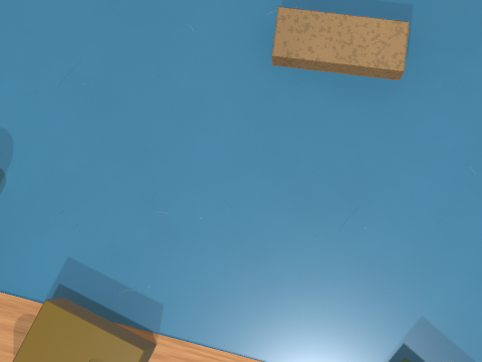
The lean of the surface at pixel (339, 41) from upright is 90°.
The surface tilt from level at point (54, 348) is 0°.
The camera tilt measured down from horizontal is 83°.
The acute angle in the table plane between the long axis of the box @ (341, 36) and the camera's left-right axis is 7°.
